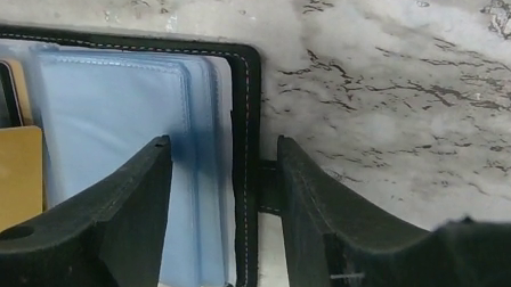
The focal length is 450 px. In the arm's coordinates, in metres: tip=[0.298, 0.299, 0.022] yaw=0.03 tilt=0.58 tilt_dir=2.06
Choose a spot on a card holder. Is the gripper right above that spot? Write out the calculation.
Card holder: pixel (212, 101)
Where the gripper would land: (223, 149)
Error right in the image ≈ -0.004 m
Error up in the image ≈ 0.016 m
Image right, in the arm's axes = (cos(yaw), sin(yaw)) = (cos(0.03), sin(0.03)) = (1.000, 0.030)
Image up, in the arm's axes = (-sin(yaw), cos(yaw)) = (-0.030, 1.000)
Move = error right · image right + error up · image up = -0.004 · (1.000, 0.030) + 0.016 · (-0.030, 1.000) = (-0.004, 0.016) m
Target = tip + move = (0.298, 0.299) + (-0.004, 0.016) = (0.294, 0.315) m
Distance to move = √((-0.004)² + 0.016²) = 0.016 m
Lined up (within 0.02 m)? 0.016 < 0.02, so yes
